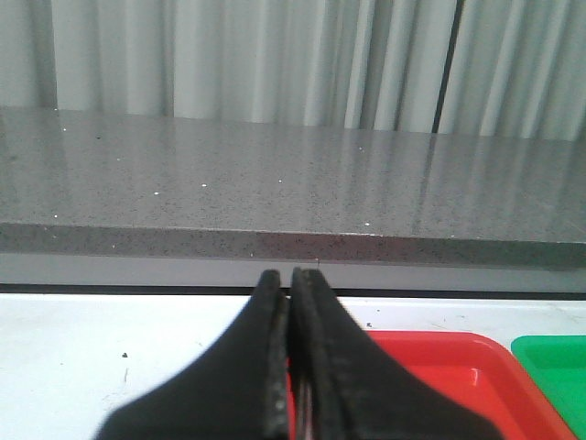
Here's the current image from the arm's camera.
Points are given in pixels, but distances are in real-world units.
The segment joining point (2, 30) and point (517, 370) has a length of 123.2 centimeters.
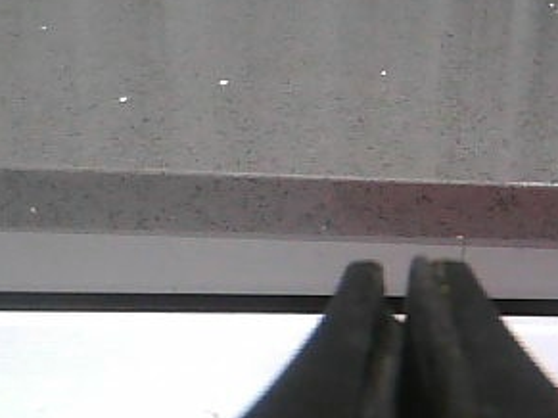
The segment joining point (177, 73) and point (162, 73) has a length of 1.1 centimeters.
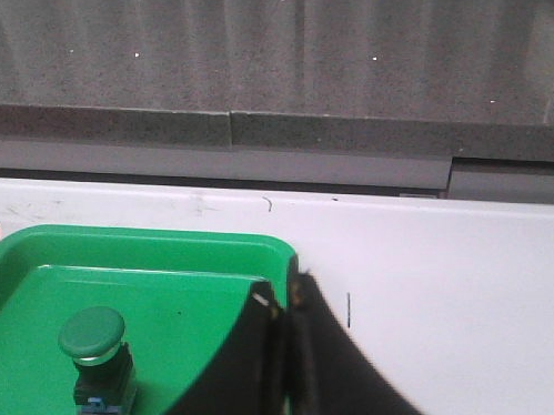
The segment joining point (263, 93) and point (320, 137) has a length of 8.4 centimeters.
